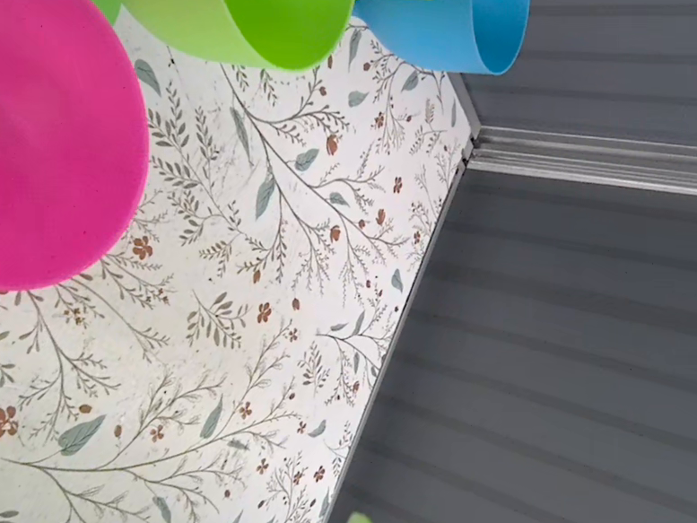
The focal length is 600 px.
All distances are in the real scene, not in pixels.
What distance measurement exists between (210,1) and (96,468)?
0.984ft

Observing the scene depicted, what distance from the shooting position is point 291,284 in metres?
0.531

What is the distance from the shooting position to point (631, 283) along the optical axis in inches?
26.26

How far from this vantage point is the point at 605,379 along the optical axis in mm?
633

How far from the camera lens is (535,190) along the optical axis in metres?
0.783

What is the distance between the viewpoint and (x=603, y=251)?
70.1cm

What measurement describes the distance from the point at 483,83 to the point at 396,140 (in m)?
0.189

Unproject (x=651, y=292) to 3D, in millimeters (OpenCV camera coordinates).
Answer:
(339, 34, 652)

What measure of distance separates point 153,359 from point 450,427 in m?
0.388

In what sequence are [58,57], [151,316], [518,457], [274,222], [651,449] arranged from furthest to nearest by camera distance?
[518,457]
[651,449]
[274,222]
[151,316]
[58,57]

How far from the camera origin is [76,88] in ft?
0.708

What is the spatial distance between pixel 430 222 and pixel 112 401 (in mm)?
416

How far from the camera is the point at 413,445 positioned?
706 millimetres

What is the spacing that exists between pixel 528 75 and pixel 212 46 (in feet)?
1.740

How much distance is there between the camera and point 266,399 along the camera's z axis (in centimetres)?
52.9

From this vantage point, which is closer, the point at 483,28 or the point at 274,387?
the point at 483,28

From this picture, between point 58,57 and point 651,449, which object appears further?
point 651,449

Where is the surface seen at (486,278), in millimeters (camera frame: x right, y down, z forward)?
(177, 24, 759)

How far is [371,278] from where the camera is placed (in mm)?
634

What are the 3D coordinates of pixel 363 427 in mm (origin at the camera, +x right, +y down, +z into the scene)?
(20, 186, 695)

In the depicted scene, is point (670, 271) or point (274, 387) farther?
point (670, 271)

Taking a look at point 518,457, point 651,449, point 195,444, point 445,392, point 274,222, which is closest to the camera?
point 195,444

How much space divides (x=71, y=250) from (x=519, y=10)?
34.6cm
